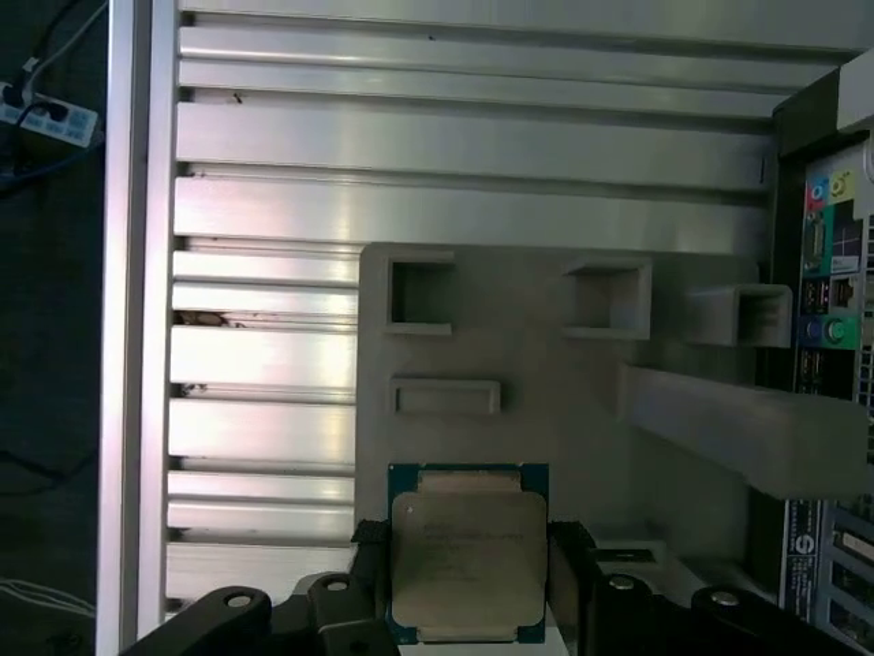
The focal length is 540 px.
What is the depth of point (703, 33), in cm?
29.2
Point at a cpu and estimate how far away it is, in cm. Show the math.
Location: (469, 552)
Edges: (391, 556), (546, 556)
Size in the image = 546 - 391 = 155 px
Real size ≈ 4.1 cm
Distance = focal length × real size / size in the image = 540 × 4.1 / 155 = 14.3 cm
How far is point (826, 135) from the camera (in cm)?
24.6
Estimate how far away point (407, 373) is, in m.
0.287
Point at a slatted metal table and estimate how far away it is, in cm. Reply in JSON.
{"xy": [273, 190], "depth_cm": 28.8}
